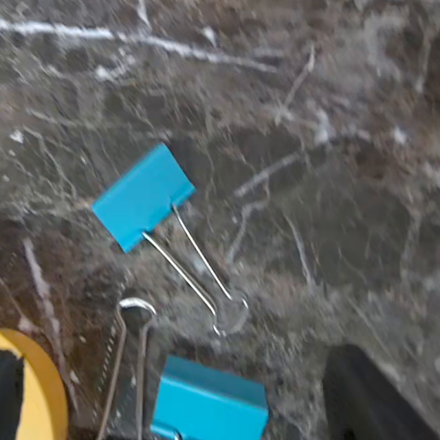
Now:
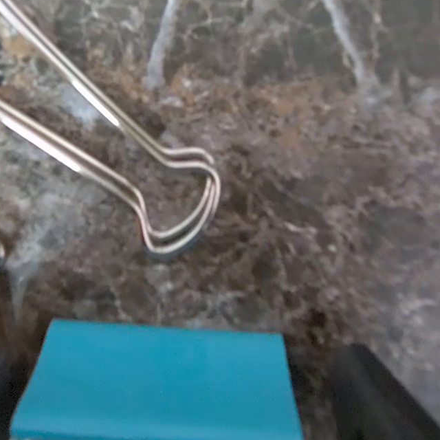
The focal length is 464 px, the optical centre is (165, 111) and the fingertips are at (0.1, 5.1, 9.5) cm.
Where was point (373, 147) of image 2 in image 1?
[311, 311]
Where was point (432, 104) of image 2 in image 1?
[335, 299]
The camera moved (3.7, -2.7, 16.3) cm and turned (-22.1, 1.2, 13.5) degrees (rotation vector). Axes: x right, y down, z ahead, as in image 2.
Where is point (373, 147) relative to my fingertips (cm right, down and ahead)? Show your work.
Match in image 1: (311, 311)
Lens distortion: small
With the camera's turn undone = (311, 311) rotated by (22.1, -1.2, -13.5) degrees = (310, 87)
Disparity in x = 310 − 373 = -63 px
Pixels from centre = 310 − 165 = 145 px
Depth = (focal length × move right − pixels from centre × move ahead) / disparity = (464 × 3.7 − 145 × 16.3) / (-63) = (1716.8 − 2363.5) / (-63) = -646.7 / (-63) = 10.3 cm
Right of the camera = (x − centre x) × depth / focal length = (373 − 165) × 10.3 / 464 = 4.6 cm
Down from the camera = (y − centre y) × depth / focal length = (147 − 111) × 10.3 / 464 = 0.8 cm
From the fingertips = (right, down, depth) − fingertips = (4.6, 0.8, 10.3) − (0.1, 5.1, 9.5) = (4.5, -4.3, 0.8) cm
Between the fingers? no
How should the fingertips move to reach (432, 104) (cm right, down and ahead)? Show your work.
Match in image 1: (335, 299)
Lens distortion: small
With the camera's turn undone = (335, 299) rotated by (22.1, -1.2, -13.5) degrees = (331, 72)
Disparity in x = 331 − 432 = -101 px
Pixels from centre = 331 − 165 = 166 px
Depth = (focal length × move right − pixels from centre × move ahead) / disparity = (464 × 3.7 − 166 × 16.3) / (-101) = (1716.8 − 2705.8) / (-101) = -989 / (-101) = 9.8 cm
Right of the camera = (x − centre x) × depth / focal length = (432 − 165) × 9.8 / 464 = 5.6 cm
Down from the camera = (y − centre y) × depth / focal length = (104 − 111) × 9.8 / 464 = -0.1 cm
From the fingertips = (right, down, depth) − fingertips = (5.6, -0.1, 9.8) − (0.1, 5.1, 9.5) = (5.5, -5.2, 0.3) cm
Between the fingers? no
